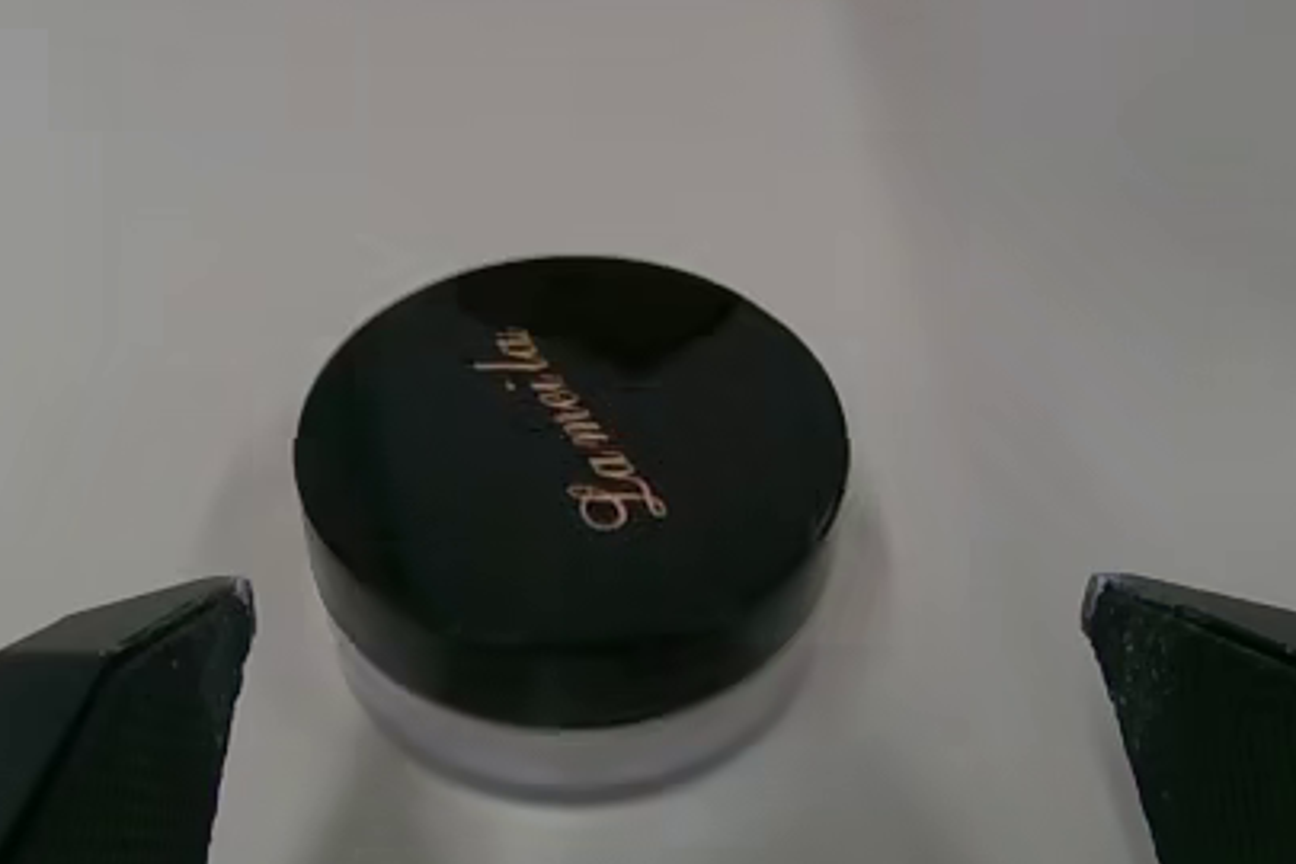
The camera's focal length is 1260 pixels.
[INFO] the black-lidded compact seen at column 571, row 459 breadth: 5 cm.
